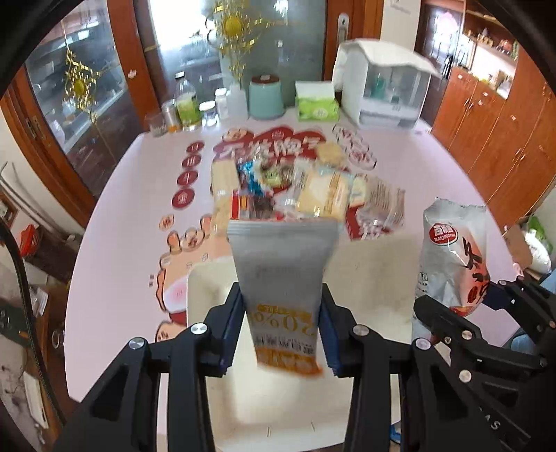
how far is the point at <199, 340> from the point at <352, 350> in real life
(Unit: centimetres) ~5.8 cm
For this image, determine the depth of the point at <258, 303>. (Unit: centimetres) ~10.4 cm
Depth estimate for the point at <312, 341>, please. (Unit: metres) ~0.098 m
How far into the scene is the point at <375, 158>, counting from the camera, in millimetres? ~491 mm
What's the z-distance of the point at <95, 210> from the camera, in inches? ~16.9 in
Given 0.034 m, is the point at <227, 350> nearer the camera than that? no
